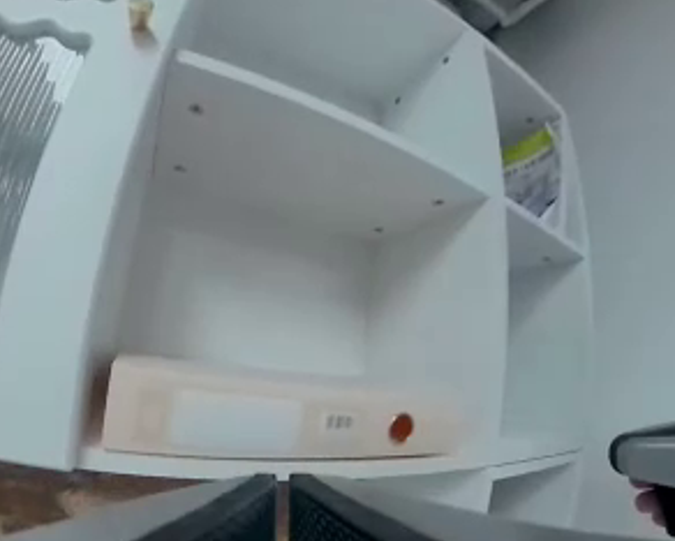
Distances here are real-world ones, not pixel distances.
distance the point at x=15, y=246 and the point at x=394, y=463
around 33.0cm
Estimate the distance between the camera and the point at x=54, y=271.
around 16.6cm
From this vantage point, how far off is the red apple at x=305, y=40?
not in the image
